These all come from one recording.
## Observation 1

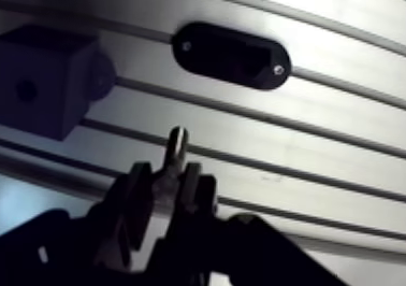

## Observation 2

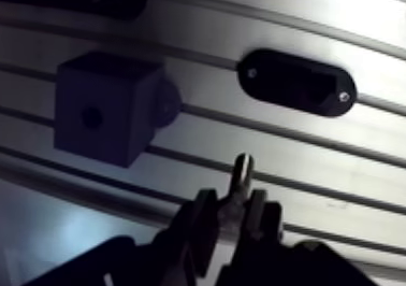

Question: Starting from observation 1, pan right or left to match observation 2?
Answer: left

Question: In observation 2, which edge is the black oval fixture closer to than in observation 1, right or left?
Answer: right

